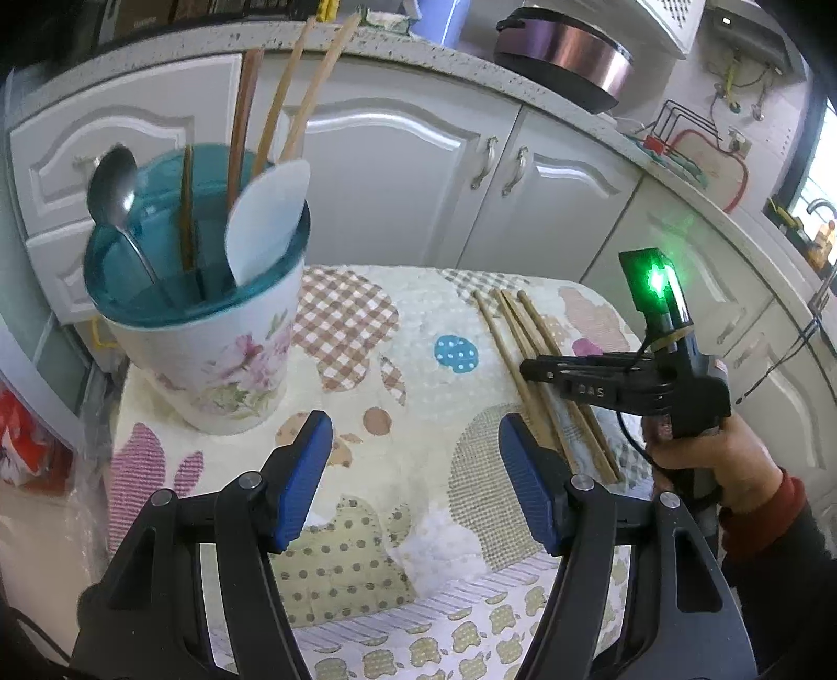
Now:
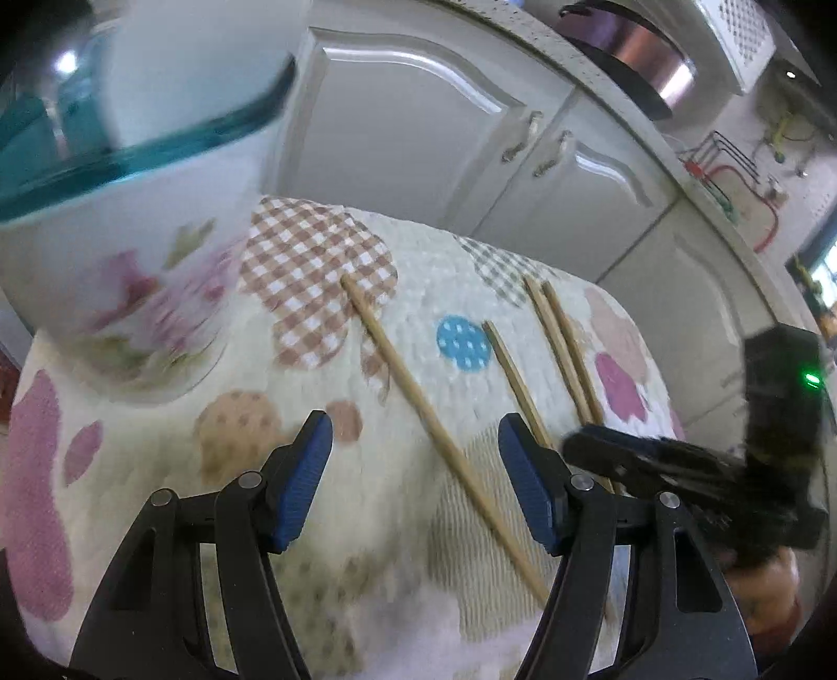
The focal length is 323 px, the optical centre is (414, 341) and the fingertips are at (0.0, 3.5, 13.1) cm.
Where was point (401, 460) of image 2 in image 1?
[422, 441]
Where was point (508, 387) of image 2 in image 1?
[496, 380]
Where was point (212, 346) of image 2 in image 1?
[281, 383]
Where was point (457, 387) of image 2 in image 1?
[455, 386]
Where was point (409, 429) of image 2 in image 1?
[425, 420]
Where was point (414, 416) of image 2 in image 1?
[426, 411]
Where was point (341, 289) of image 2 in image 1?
[358, 330]
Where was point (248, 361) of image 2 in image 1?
[304, 391]
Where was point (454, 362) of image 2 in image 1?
[451, 369]
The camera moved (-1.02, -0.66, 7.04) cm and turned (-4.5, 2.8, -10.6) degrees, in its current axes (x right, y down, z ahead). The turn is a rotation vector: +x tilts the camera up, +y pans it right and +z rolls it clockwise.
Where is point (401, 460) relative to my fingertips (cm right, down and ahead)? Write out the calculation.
In image 1: (422, 441)
Lens distortion: small
Without the rotation = (422, 441) rotated by (4.5, -2.8, 10.6) degrees = (390, 412)
Shift in y = 412 - 460 = -48 px
Pixels from centre = 412 - 341 = 71 px
Depth = (focal length * move down - pixels from centre * move ahead) / shift = (323 * (-0.66) - 71 * 7.04) / (-48) = (-213.18 - 499.84) / (-48) = -713.02 / (-48) = 14.9 cm
Right of the camera ~ -0.6 cm
Down from the camera ~ 5.7 cm
Offset = (right, down, depth) - fingertips = (-0.6, 5.7, 14.9) - (0.0, 3.5, 13.1) = (-0.6, 2.2, 1.8) cm
Between the fingers? no
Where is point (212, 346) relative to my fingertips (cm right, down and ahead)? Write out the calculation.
In image 1: (281, 383)
Lens distortion: too large to triangulate
Depth ~ 11.8 cm
Right of the camera ~ -8.6 cm
Down from the camera ~ 0.2 cm
Offset = (right, down, depth) - fingertips = (-8.6, 0.2, 11.8) - (0.0, 3.5, 13.1) = (-8.6, -3.3, -1.3) cm
Between the fingers? no
